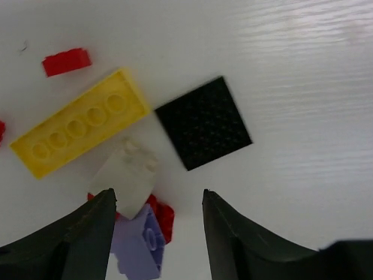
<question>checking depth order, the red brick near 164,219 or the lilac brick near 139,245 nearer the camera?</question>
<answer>the lilac brick</answer>
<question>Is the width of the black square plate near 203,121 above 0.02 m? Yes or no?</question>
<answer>yes</answer>
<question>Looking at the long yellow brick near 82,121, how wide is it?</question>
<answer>0.032 m</answer>
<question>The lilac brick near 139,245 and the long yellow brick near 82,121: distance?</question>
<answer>0.088 m</answer>
